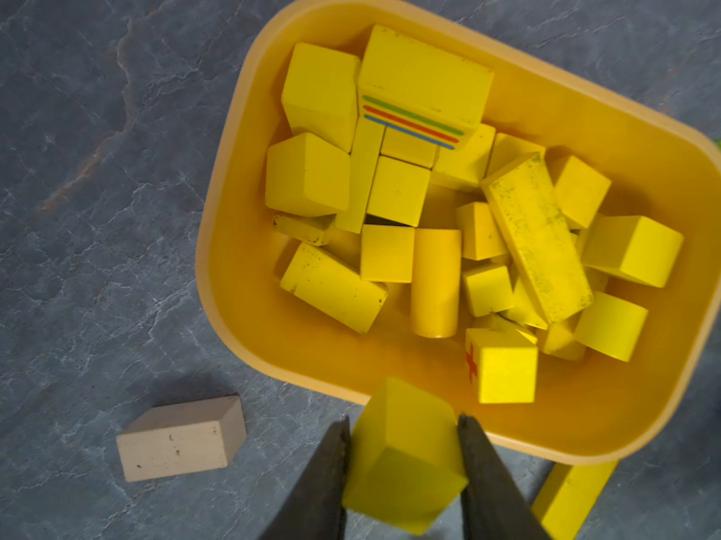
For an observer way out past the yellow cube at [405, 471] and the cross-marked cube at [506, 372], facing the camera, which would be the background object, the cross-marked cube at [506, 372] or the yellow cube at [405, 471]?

the yellow cube

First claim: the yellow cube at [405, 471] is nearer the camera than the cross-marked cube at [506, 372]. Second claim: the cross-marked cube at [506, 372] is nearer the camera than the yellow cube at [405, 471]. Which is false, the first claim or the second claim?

the second claim

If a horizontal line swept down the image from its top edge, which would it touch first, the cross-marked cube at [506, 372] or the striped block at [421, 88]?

the striped block

